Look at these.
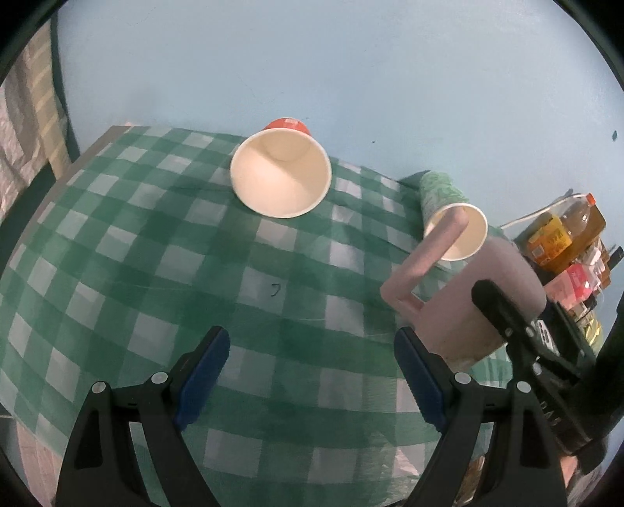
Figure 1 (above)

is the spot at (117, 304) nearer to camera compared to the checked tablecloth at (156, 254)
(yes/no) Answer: yes
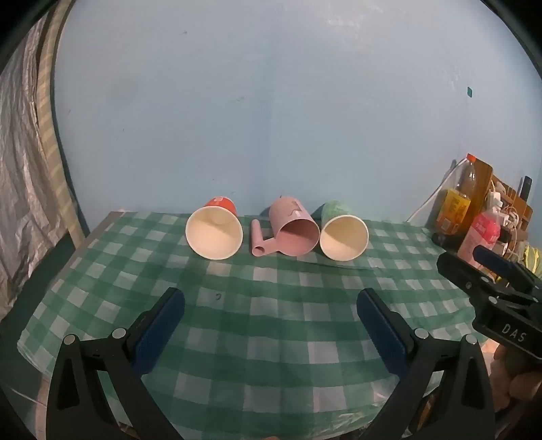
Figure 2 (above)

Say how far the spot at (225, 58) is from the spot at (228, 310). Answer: 16.2 inches
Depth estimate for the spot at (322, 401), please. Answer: 5.9 inches
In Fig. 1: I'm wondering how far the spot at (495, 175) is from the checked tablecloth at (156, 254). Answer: 19.9 inches
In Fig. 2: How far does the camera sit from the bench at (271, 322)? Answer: 9.3 inches
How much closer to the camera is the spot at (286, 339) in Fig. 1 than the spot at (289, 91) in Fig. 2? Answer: 6.2 inches
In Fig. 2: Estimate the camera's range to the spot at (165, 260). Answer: 11.7 inches
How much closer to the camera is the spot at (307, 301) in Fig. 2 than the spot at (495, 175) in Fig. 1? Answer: 1.9 inches
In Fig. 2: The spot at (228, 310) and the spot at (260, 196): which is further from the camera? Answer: the spot at (260, 196)
